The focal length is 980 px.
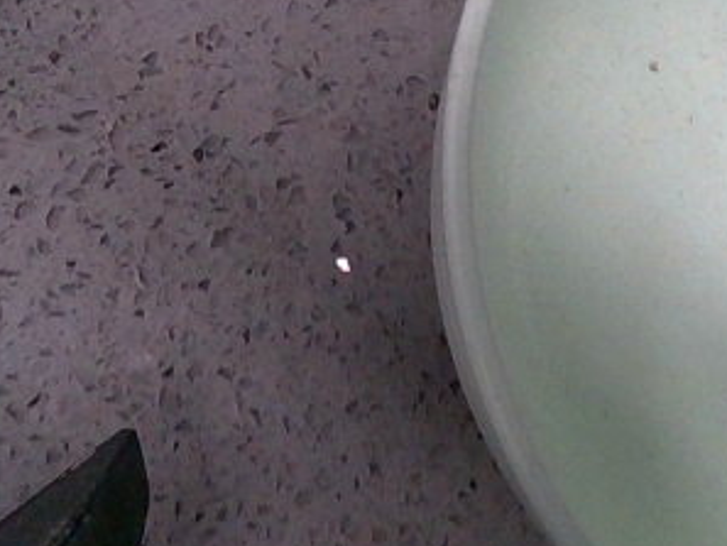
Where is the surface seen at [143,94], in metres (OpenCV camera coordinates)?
(-0.033, -0.027, 0.150)

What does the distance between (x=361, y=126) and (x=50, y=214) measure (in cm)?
4.9

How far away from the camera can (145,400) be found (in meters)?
0.143

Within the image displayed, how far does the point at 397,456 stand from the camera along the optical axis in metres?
0.148

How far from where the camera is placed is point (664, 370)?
152mm

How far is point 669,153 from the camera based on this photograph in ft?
0.527

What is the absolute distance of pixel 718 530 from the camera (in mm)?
141

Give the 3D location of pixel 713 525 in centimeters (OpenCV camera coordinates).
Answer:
(5.2, 3.7, 14.1)

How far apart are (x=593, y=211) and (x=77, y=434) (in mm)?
85

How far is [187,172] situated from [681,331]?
82mm

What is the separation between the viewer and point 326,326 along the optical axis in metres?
0.150

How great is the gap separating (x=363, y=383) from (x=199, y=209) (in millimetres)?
36

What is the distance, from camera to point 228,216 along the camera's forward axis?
5.90 inches

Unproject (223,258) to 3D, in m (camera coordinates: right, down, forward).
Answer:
(-0.021, -0.002, 0.149)

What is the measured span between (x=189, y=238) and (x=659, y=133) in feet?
0.258

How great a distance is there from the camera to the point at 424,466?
149mm

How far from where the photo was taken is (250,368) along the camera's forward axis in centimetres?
14.7

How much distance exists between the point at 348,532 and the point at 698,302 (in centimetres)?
6.7
